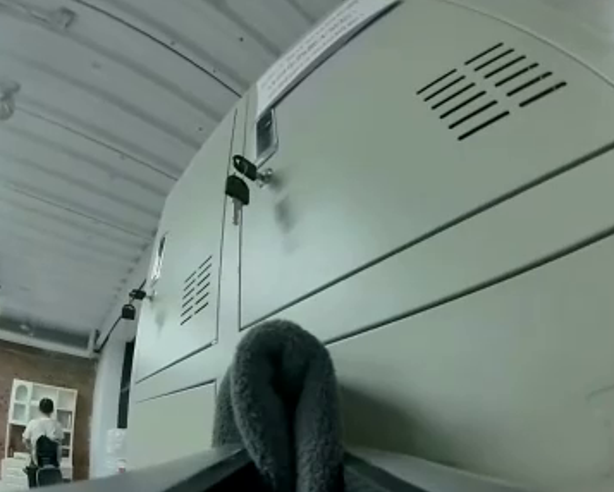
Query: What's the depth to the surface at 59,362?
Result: 272.3 centimetres
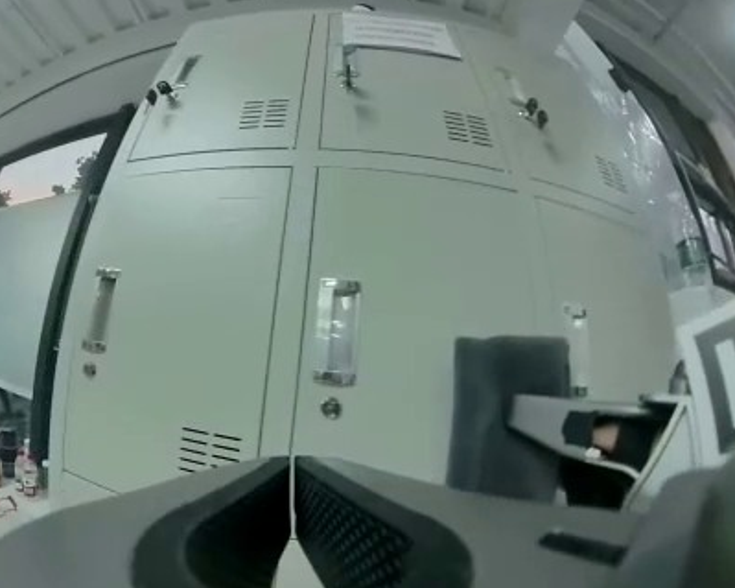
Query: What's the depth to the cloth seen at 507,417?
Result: 19.1 centimetres
